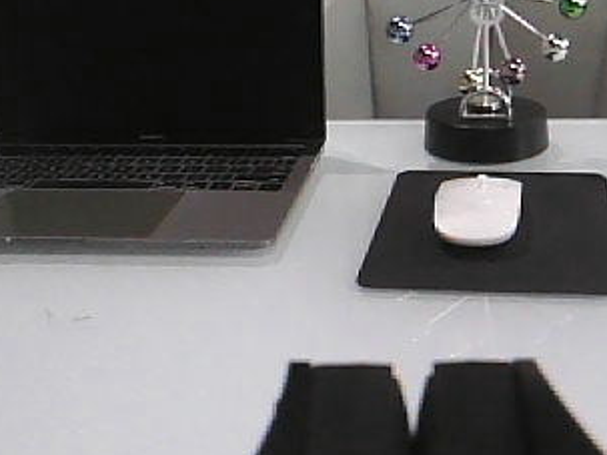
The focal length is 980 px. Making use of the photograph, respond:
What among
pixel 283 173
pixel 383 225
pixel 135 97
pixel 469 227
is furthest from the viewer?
pixel 135 97

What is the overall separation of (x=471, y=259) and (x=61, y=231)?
0.280 metres

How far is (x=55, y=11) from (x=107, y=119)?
10.0cm

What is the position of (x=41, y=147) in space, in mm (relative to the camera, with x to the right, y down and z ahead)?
(-224, -70, 872)

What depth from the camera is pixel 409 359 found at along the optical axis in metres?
0.521

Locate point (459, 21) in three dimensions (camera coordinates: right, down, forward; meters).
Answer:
(0.170, -0.225, 1.055)

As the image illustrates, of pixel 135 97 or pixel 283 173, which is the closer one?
pixel 283 173

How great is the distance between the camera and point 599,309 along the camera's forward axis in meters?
0.555

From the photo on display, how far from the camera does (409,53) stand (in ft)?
3.435

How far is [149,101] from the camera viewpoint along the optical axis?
2.827 ft

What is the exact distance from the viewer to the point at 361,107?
1042 millimetres

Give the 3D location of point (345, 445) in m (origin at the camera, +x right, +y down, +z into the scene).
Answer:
(0.004, 0.022, 0.101)

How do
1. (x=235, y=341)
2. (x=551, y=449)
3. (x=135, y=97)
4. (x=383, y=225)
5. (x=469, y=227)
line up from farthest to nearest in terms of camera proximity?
(x=135, y=97), (x=383, y=225), (x=469, y=227), (x=235, y=341), (x=551, y=449)

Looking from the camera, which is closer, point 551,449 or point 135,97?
point 551,449

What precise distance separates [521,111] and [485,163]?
0.211 ft

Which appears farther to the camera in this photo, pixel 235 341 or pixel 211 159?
pixel 211 159

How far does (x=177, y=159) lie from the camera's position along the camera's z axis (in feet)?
2.690

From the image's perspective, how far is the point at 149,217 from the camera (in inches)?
27.89

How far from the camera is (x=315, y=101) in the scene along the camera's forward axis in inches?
32.79

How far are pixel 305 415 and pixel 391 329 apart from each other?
450 mm

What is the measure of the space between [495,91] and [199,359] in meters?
0.386

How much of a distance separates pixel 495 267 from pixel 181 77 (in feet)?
1.185

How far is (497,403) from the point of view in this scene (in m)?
0.108
